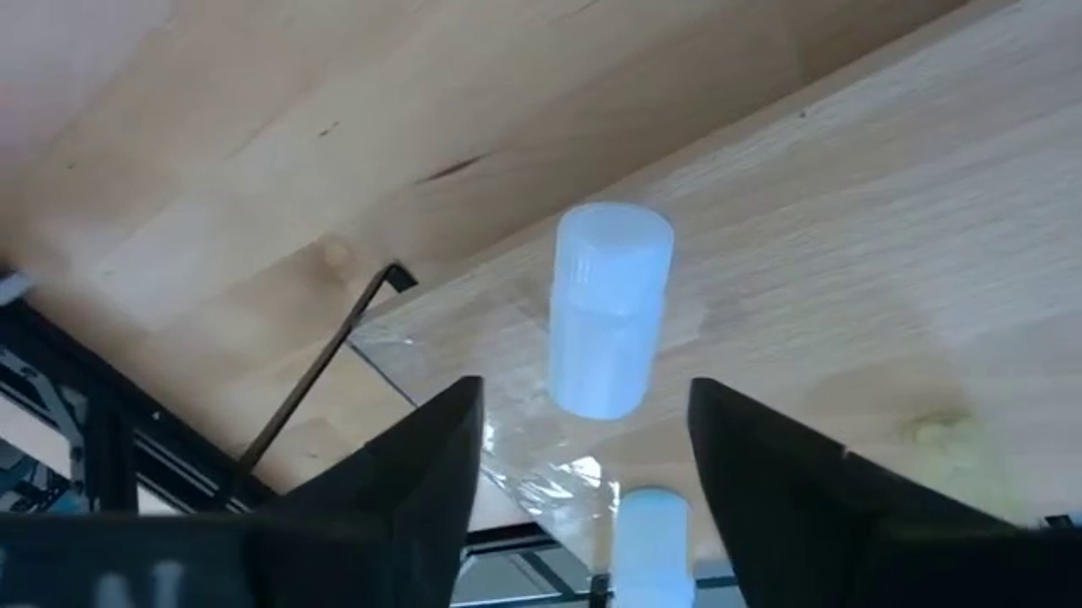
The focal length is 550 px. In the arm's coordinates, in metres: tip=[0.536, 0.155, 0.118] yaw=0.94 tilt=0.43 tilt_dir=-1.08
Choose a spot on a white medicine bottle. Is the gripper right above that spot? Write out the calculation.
White medicine bottle: pixel (606, 313)
Where the gripper would land: (617, 244)
Offset right in the picture: about -0.001 m
Offset up in the picture: about -0.018 m
Picture right, in the arm's axes = (cos(yaw), sin(yaw)) = (cos(0.94), sin(0.94)) = (0.590, 0.808)
Picture up, in the arm's axes = (-sin(yaw), cos(yaw)) = (-0.808, 0.590)
Move = offset right * picture right + offset up * picture up = -0.001 * (0.590, 0.808) + (-0.018) * (-0.808, 0.590) = (0.014, -0.011) m
Goal = tip + move = (0.536, 0.155) + (0.014, -0.011) = (0.550, 0.144) m
Length of the move = sqrt(0.014^2 + (-0.011)^2) = 0.018 m
Lined up (within 0.02 m)? 0.018 < 0.02, so yes
